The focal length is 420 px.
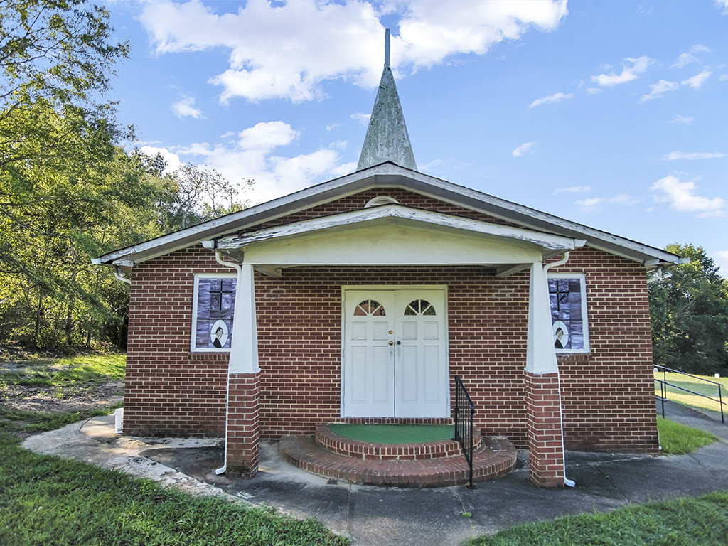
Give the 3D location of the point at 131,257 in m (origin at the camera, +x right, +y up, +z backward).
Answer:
(-3.82, 0.25, -6.95)

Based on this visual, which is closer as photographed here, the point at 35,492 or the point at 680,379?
the point at 35,492

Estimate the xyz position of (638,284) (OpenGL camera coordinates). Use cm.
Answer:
(444, -19, -684)

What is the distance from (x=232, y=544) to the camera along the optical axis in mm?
3656

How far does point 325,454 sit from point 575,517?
10.1 feet

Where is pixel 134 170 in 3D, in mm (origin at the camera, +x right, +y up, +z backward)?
(-9823, 4371, -18125)

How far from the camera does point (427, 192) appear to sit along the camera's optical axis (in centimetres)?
697

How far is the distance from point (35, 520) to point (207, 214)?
30542 mm

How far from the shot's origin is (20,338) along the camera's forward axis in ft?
58.8

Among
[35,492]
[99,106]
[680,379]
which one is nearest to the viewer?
[35,492]

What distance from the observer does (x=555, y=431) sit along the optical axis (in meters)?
5.04

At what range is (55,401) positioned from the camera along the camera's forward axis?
10148mm

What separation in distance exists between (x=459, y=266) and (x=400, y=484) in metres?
3.50

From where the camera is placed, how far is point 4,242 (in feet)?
39.4

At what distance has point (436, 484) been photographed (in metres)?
5.05

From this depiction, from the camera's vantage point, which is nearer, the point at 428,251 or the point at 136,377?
the point at 428,251

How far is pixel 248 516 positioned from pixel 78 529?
1.48m

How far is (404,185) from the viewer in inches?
276

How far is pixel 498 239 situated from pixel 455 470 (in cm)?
286

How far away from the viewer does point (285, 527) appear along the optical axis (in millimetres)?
3947

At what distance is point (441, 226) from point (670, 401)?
10.4 metres

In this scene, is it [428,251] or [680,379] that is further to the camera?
[680,379]

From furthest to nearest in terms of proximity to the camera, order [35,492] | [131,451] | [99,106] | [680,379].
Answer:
[680,379]
[99,106]
[131,451]
[35,492]
